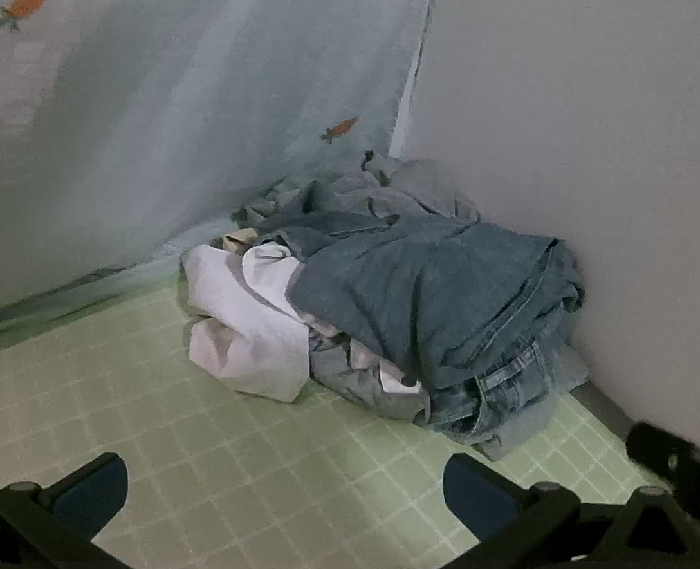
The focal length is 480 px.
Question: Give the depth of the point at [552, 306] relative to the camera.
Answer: 500 mm

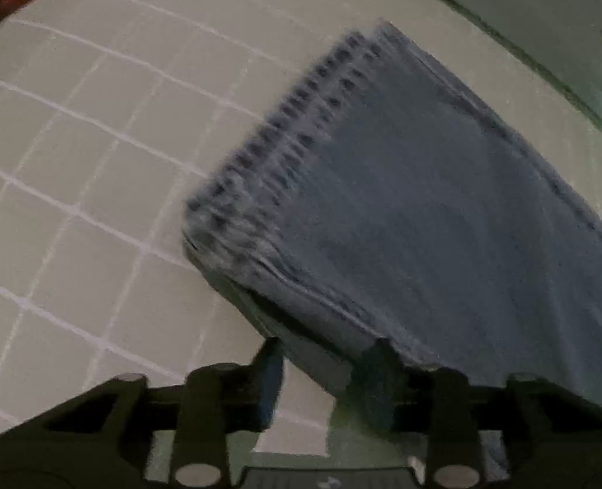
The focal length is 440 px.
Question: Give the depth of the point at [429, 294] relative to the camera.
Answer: 213 mm

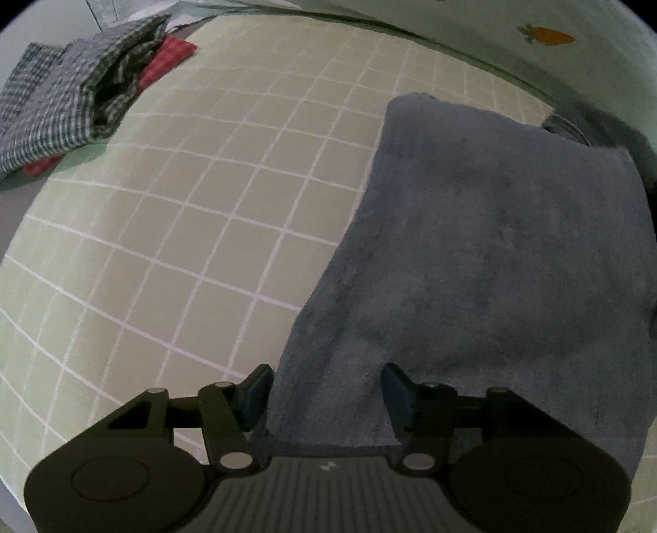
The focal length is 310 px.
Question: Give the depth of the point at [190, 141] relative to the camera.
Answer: 225 mm

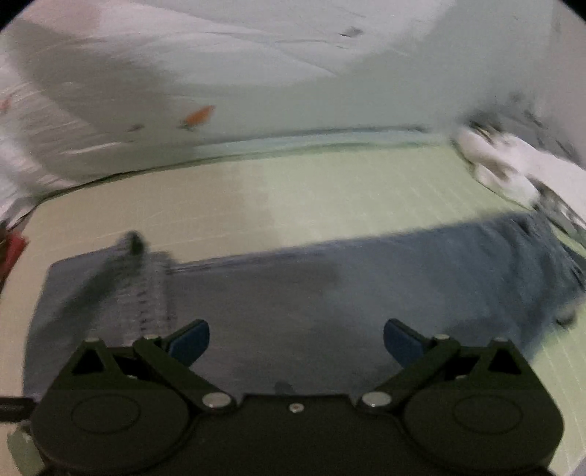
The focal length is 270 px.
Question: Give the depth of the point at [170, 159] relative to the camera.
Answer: 455 mm

